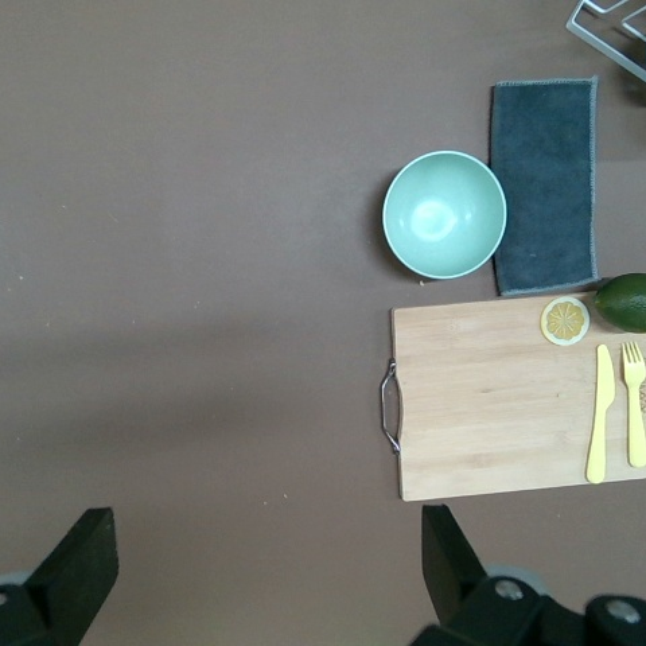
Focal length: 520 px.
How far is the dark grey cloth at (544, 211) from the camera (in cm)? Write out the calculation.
Physical size ≈ 23.9 cm
Opposite edges: (544, 81), (544, 291)
Size in the image = 291 - 81 = 210 px
Depth = focal length * physical size / size in the image = 520 * 23.9 / 210 = 59.2 cm
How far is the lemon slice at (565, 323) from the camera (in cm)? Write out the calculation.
Physical size ≈ 5.8 cm
Opposite edges: (565, 296), (565, 345)
Size in the image = 345 - 296 = 49 px
Depth = focal length * physical size / size in the image = 520 * 5.8 / 49 = 61.6 cm
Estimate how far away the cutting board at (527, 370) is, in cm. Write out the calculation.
Physical size ≈ 23.8 cm
Opposite edges: (522, 297), (537, 488)
Size in the image = sqrt((537 - 522)^2 + (488 - 297)^2) = 192 px
Depth = focal length * physical size / size in the image = 520 * 23.8 / 192 = 64.5 cm
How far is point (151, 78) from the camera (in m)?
0.57
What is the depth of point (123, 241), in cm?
58.7
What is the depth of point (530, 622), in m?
0.10
